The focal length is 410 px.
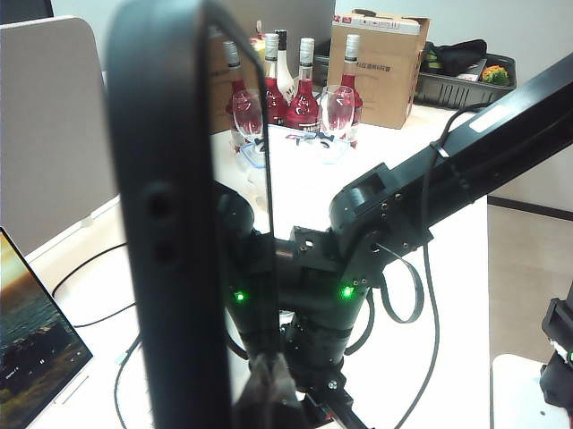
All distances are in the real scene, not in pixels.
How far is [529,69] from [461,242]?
1.426 m

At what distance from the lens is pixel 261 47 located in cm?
100.0

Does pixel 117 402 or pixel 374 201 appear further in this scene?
pixel 117 402

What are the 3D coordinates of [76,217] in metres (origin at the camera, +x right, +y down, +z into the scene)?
(-0.386, 0.004, 0.724)

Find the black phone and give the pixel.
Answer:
(170,223)

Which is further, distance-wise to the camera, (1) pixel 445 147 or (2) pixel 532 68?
(2) pixel 532 68

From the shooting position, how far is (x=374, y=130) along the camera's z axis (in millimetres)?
1249

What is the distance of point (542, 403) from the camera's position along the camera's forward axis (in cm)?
49.9

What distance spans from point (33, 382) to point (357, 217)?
40.4 centimetres

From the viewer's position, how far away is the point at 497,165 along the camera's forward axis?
0.999ft

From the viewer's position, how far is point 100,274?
651 mm

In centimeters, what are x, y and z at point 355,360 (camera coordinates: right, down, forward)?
(8.1, 19.2, 53.7)

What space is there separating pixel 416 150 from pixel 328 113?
0.301 metres

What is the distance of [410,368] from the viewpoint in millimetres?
530

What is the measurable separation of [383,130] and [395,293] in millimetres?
729

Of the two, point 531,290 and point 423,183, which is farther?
point 531,290

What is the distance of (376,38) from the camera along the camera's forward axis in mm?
1136

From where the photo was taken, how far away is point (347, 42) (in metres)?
0.987
